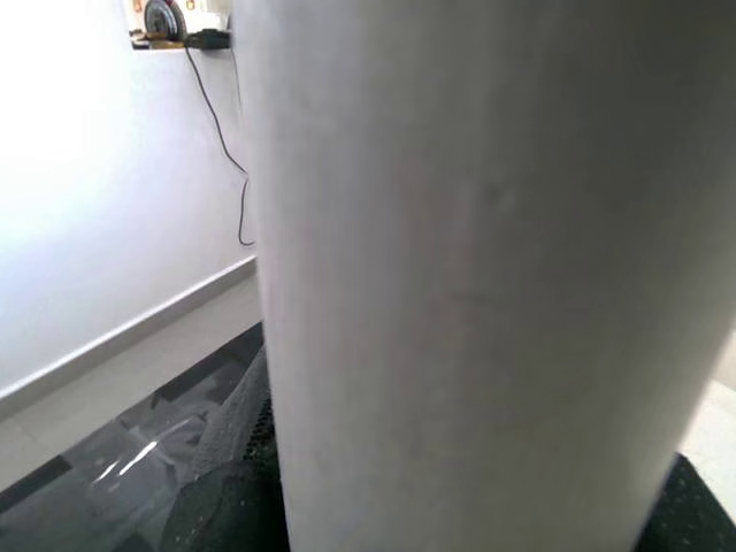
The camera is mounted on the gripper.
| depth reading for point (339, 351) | 44 mm |
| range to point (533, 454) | 45 mm |
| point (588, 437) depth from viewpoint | 45 mm |
